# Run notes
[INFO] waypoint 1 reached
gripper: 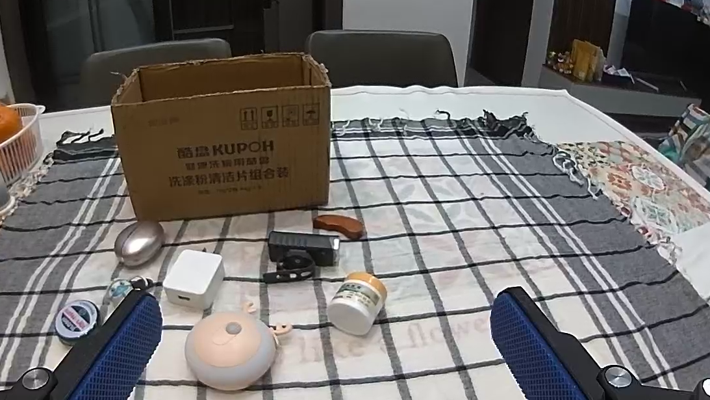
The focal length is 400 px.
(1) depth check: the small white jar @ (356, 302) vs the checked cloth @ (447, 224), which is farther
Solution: checked cloth
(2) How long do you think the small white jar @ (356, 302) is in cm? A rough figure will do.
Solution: 5
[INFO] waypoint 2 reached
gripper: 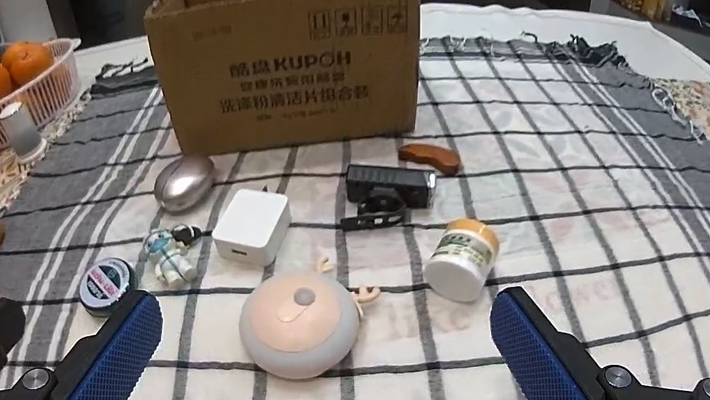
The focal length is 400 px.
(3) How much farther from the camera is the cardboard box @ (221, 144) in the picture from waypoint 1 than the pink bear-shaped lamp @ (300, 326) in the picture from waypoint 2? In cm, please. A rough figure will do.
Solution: 19
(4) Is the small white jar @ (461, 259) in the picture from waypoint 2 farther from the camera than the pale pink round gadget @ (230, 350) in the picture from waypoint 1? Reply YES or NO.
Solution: NO
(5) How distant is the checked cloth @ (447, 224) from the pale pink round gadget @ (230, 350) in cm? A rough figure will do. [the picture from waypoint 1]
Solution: 29
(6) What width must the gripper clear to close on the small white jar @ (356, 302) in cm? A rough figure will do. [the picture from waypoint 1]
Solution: 4
